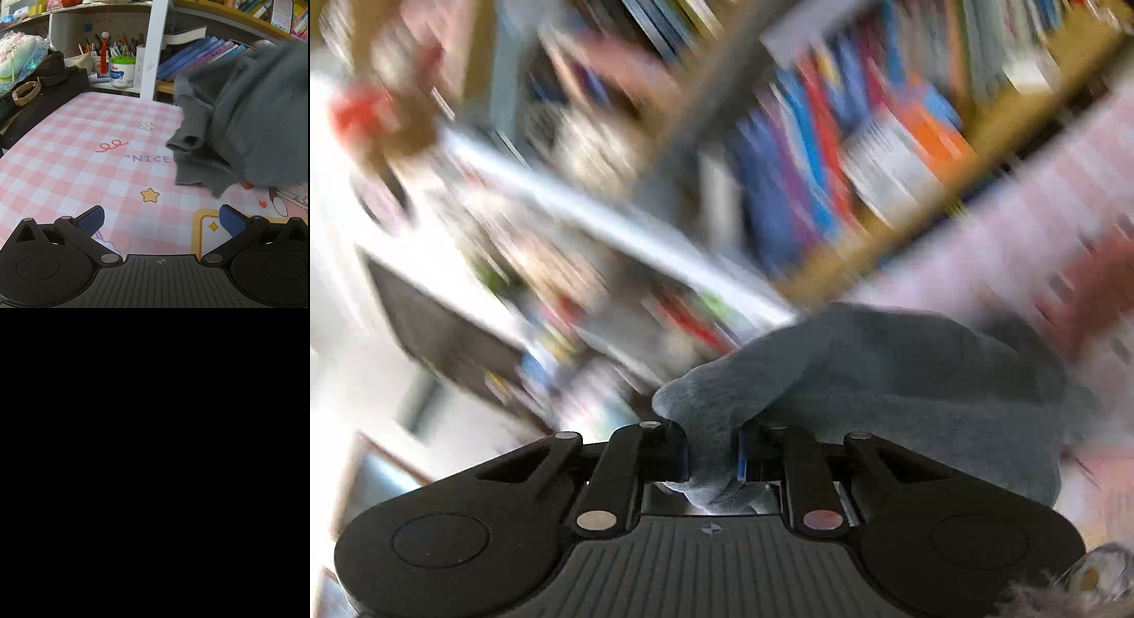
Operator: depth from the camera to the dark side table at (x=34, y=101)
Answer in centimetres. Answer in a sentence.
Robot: From the viewpoint of this photo, the dark side table at (x=34, y=101) is 36.4cm away.
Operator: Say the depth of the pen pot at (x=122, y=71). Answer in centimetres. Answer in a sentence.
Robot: Along the camera's viewing axis, the pen pot at (x=122, y=71) is 52.4cm out.
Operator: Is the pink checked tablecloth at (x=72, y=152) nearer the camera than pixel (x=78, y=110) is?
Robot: yes
